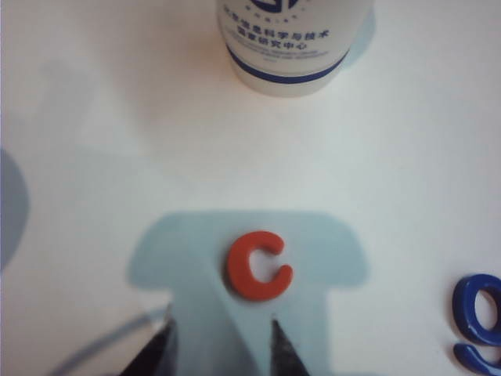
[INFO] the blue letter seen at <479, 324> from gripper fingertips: 9 centimeters
